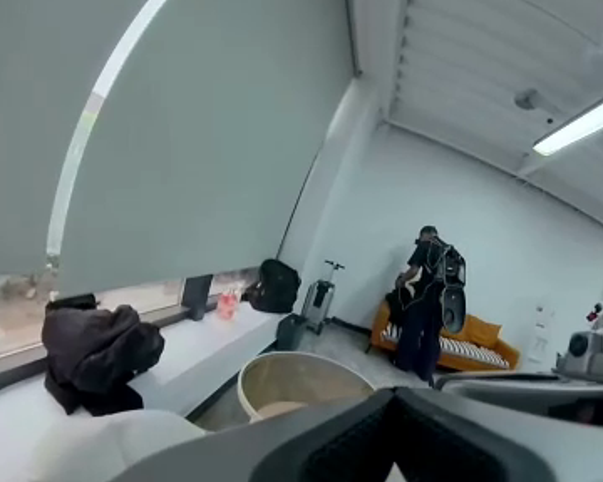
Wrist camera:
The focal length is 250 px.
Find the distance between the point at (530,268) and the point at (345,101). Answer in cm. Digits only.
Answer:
299.8
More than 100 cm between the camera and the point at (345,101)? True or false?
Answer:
True
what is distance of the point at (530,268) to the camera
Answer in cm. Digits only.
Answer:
233.6
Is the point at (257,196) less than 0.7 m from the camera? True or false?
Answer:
False
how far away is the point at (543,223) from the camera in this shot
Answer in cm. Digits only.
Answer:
231.1
